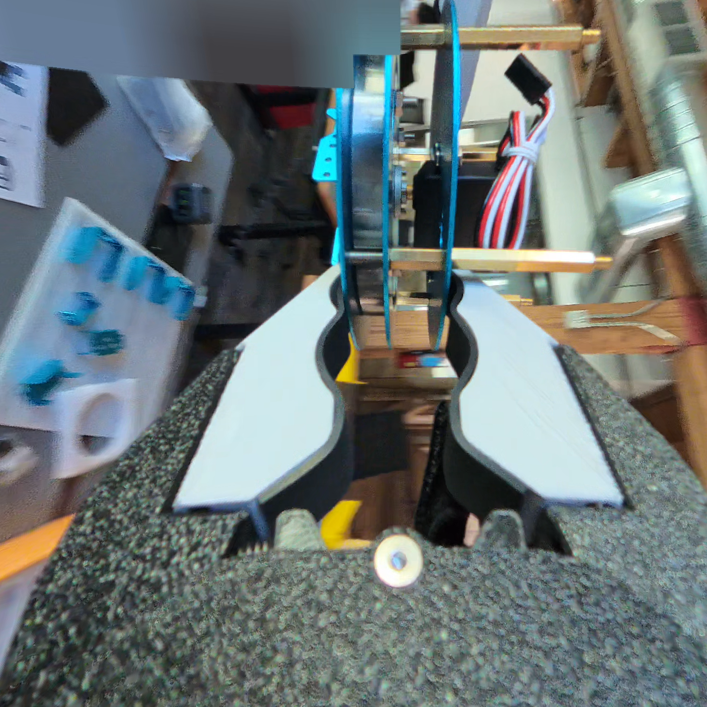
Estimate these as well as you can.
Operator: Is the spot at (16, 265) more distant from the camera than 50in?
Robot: no
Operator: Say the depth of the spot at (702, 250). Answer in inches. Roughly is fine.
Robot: 84in or so.
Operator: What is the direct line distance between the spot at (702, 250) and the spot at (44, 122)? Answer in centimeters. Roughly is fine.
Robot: Approximately 300cm.
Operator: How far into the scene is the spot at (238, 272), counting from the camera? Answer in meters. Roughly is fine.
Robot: Somewhere near 2.49m.
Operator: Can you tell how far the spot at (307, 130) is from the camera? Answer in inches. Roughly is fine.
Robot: Somewhere near 138in.
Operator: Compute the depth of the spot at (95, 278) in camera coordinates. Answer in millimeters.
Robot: 659mm from the camera.
